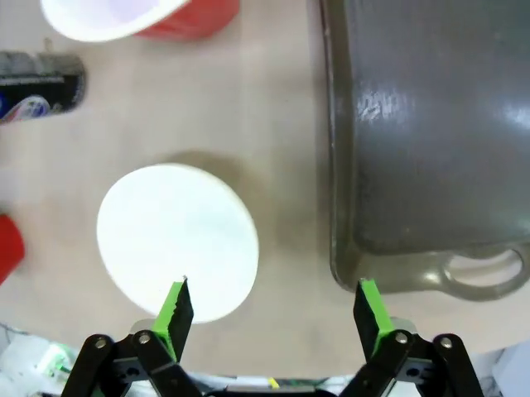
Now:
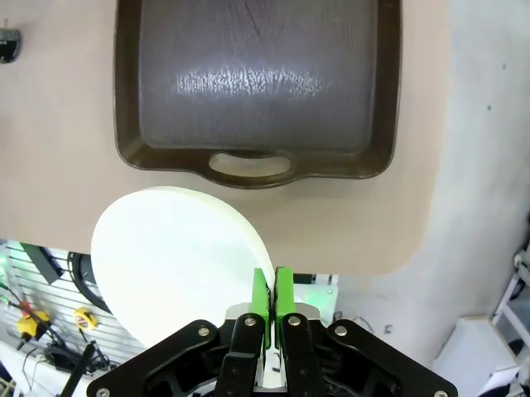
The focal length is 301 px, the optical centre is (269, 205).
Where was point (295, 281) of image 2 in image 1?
hidden
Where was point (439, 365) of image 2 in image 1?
[499, 370]
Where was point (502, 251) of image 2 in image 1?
out of view
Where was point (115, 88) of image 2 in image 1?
[337, 183]
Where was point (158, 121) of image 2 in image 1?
[382, 223]
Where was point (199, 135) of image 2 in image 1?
[434, 238]
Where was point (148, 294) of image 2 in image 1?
out of view
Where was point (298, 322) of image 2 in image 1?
on the gripper
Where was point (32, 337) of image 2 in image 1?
out of view
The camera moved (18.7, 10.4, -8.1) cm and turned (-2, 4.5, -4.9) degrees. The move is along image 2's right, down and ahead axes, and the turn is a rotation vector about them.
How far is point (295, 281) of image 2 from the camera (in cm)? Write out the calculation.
Same point in image 1: hidden, so can't triangulate
Estimated depth: about 53.3 cm
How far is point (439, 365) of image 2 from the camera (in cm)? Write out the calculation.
Same point in image 1: (499, 370)
Lens distortion: too large to triangulate
Estimated depth: about 160.1 cm
